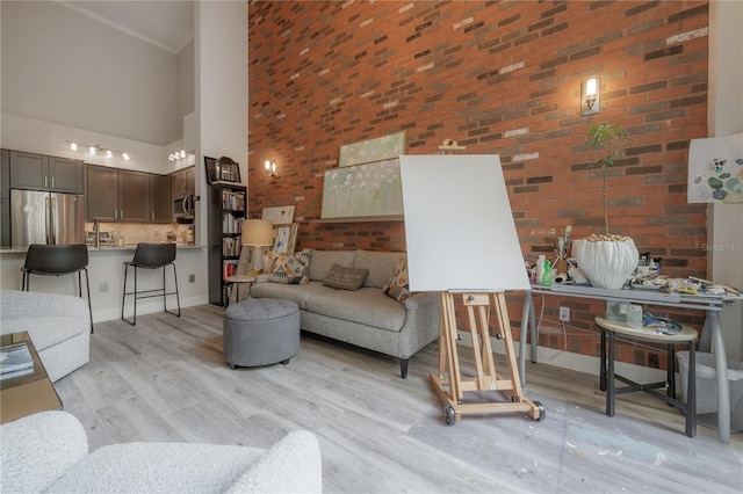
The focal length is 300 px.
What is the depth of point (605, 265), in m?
1.786
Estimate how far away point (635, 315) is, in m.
1.789
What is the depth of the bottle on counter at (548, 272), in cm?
206.2
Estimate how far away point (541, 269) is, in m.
2.084
